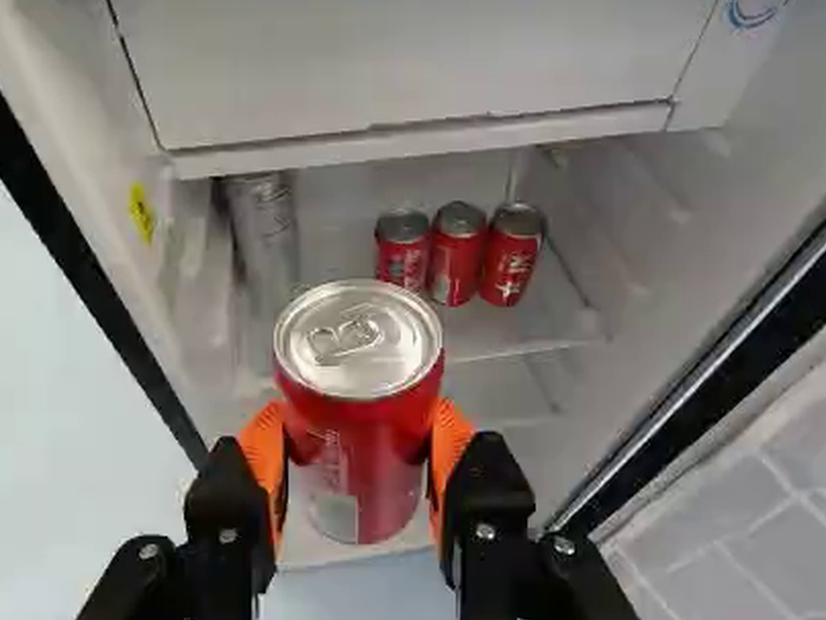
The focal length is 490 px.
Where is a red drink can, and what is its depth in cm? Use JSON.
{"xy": [360, 344], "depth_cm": 12.8}
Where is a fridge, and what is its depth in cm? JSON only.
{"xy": [732, 91], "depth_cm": 32.2}
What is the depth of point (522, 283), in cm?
52.8
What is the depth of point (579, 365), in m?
0.59
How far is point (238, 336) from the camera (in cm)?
51.4
